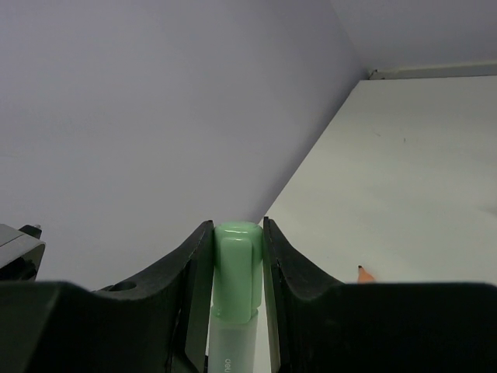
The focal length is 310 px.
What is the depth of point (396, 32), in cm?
55.3
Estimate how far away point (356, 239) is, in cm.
45.2
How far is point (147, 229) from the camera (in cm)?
53.5
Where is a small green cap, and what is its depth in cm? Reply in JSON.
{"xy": [237, 240], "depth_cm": 13.4}
